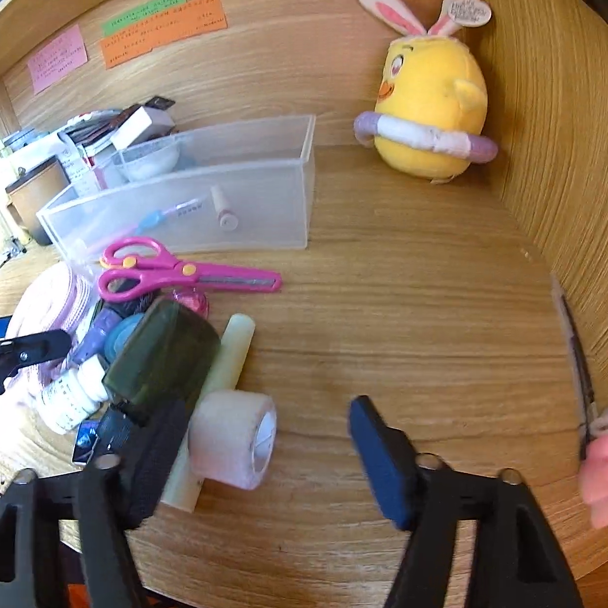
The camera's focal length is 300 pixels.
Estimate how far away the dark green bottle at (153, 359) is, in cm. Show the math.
Actual span ≈ 4.0 cm
Endpoints: (126, 342), (200, 390)
Span in the image = √((200 − 126)² + (390 − 342)²) = 88 px
Depth = focal length × actual span / span in the image = 300 × 4.0 / 88 = 13.6 cm
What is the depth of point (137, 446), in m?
0.08
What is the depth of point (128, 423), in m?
0.12
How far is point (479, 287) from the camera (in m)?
0.17
